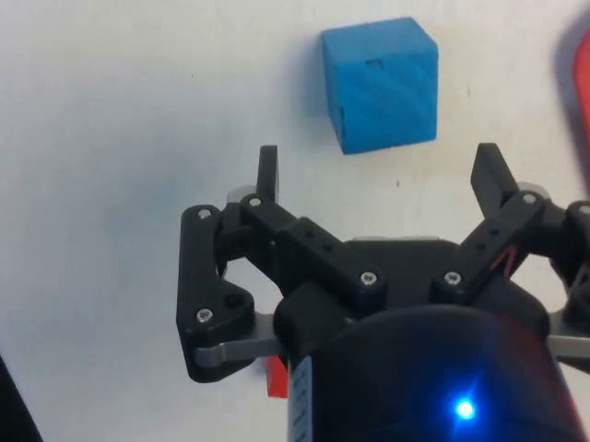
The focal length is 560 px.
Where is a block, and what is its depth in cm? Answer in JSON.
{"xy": [380, 84], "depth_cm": 27.0}
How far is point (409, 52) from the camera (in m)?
0.262
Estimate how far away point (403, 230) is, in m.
0.387
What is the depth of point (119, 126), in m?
0.327
